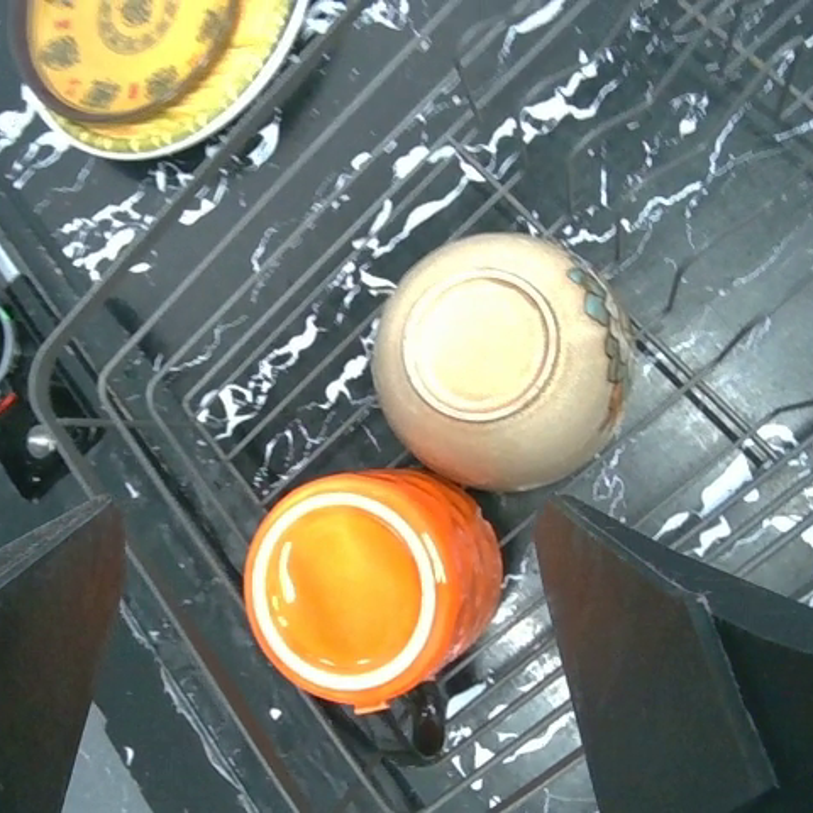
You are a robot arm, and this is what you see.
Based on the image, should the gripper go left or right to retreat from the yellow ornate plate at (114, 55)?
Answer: right
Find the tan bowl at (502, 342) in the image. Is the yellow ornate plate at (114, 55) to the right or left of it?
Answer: left
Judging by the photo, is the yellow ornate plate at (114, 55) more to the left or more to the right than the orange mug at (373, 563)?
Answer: left
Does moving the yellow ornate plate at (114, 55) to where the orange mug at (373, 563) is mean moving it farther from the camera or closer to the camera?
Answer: closer
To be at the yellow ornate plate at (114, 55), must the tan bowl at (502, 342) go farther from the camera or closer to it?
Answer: farther
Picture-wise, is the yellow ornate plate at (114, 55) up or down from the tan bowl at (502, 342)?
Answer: up
